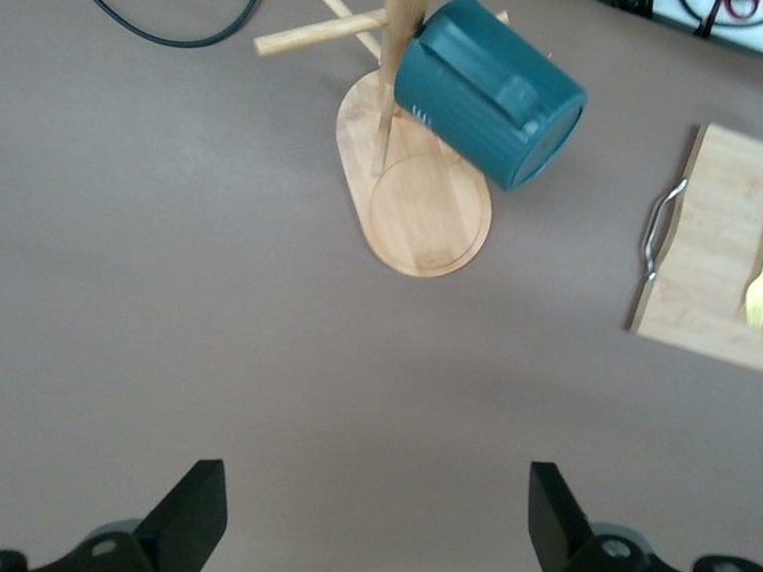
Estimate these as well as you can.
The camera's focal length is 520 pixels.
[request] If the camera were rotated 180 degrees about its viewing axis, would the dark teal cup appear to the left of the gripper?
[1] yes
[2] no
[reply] [1]
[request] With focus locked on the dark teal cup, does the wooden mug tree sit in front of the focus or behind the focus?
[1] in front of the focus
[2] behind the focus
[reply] [2]
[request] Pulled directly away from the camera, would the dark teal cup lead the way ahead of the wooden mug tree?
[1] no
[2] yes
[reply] [1]
